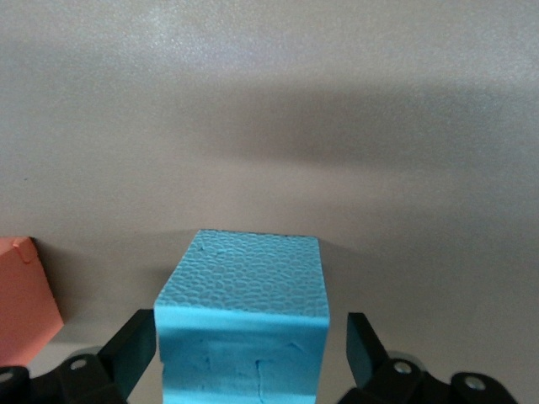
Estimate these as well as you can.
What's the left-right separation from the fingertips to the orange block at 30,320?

Left by 4.5in

